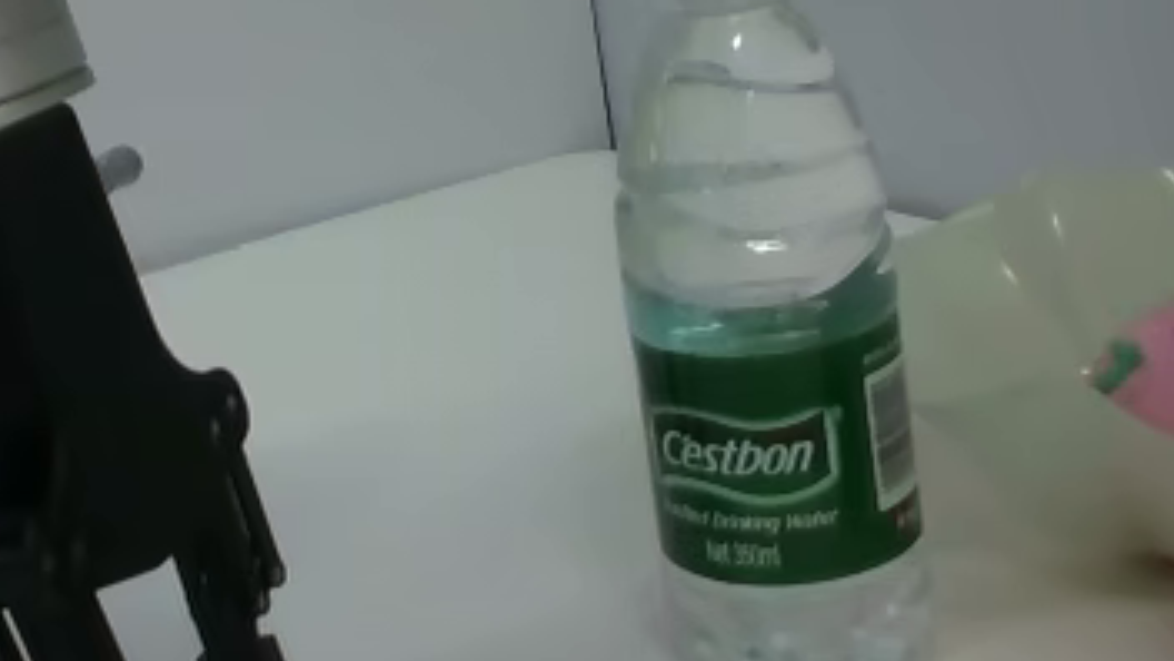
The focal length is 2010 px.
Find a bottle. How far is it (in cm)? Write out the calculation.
Pixel: (748, 211)
Edges: (630, 305), (887, 270)
Size in the image = √((887 - 630)² + (305 - 270)²) = 259 px
Physical size ≈ 5.5 cm
Depth = focal length × physical size / size in the image = 2010 × 5.5 / 259 = 42.7 cm
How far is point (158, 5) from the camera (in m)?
0.888
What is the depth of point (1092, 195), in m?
0.587
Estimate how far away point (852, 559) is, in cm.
43.8
